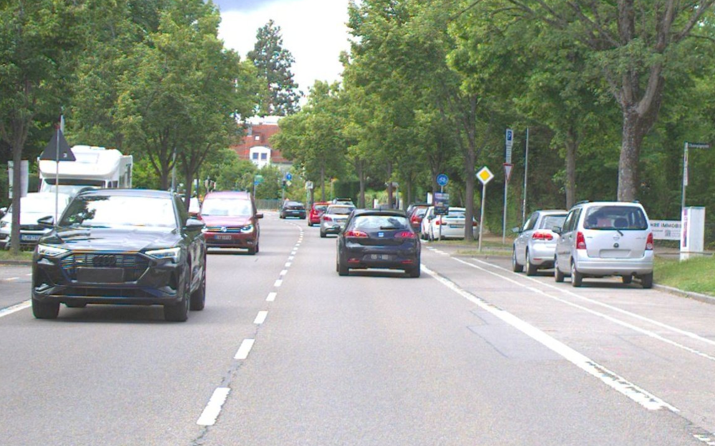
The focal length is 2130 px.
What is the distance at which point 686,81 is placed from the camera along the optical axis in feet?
201

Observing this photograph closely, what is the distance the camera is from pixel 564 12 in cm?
5420

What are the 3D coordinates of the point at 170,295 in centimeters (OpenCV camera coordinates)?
(-234, 90, 2673)

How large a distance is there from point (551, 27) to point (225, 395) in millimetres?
46845

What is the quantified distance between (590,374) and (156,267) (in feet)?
27.4

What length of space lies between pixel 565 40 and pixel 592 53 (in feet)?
5.19

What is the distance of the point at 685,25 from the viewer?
5342 cm

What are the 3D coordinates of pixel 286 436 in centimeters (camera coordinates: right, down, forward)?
(-46, 139, 1397)

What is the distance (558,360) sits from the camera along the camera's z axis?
2153 centimetres

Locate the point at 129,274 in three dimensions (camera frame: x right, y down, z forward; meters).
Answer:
(-2.85, 0.64, 26.69)

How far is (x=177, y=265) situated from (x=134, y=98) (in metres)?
46.2

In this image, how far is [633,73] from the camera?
178 feet

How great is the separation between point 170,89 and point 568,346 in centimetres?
4974

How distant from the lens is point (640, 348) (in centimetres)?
2367

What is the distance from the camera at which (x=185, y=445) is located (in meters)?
13.3

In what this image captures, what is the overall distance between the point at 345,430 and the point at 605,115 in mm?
47934

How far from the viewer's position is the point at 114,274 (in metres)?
26.7

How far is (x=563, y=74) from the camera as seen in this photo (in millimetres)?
61441
